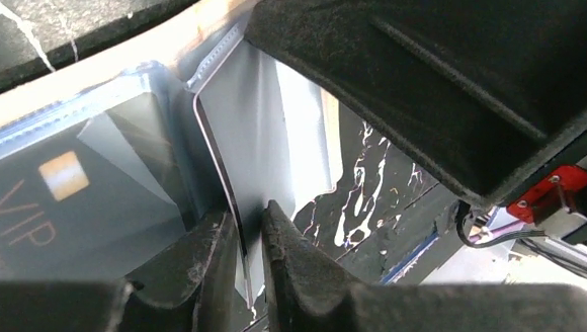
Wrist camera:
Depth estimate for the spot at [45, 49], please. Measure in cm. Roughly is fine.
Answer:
10 centimeters
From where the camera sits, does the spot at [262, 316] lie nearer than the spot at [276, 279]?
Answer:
no
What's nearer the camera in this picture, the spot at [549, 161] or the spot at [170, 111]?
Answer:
the spot at [549, 161]
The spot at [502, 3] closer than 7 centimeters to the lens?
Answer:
no
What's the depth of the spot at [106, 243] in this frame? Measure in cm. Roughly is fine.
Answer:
13 centimeters
